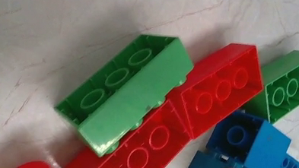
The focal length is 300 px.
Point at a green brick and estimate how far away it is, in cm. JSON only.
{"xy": [127, 84], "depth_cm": 13.1}
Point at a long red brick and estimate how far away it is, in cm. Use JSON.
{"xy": [138, 158], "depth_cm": 15.4}
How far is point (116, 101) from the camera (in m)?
0.129
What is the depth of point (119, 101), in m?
0.130
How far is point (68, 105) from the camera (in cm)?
14.6
